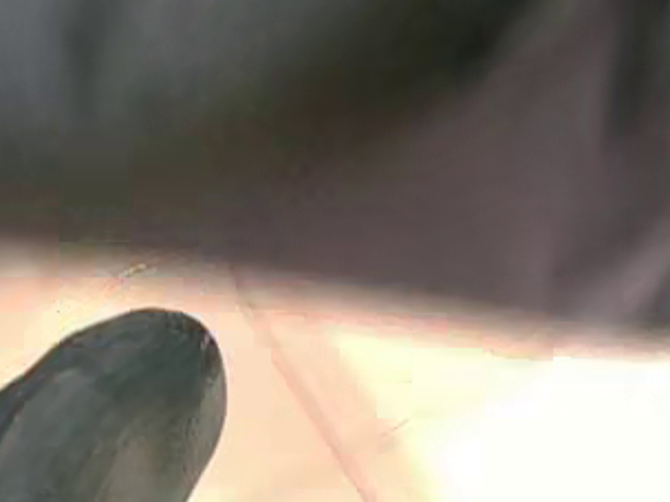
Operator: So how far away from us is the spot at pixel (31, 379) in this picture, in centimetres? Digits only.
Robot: 7.9
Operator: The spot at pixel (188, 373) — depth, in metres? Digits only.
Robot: 0.092
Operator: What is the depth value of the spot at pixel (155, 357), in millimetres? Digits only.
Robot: 87
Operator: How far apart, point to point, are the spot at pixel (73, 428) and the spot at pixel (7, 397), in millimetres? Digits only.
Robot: 9
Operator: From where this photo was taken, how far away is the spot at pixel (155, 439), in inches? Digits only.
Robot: 3.2
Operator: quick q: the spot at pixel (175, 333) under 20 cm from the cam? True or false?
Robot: True
